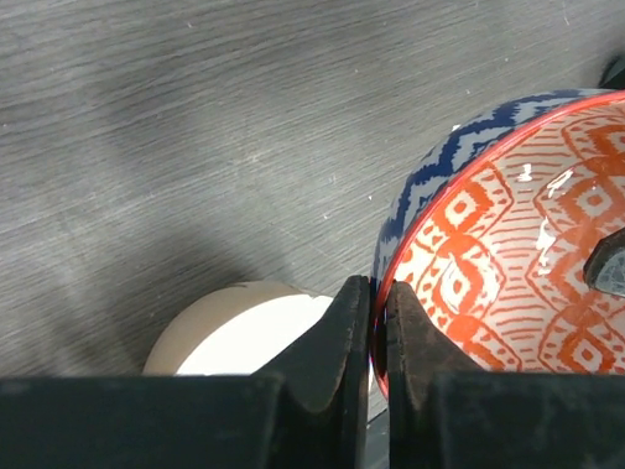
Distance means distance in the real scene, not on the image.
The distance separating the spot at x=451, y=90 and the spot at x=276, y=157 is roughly 13.5 cm.
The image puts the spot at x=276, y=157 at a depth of 28.7 cm.
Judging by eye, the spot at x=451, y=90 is 34.4 cm from the camera.
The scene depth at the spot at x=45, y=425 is 3.4 cm.
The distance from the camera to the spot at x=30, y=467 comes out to 3.3 cm.
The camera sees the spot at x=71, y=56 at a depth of 22.1 cm.
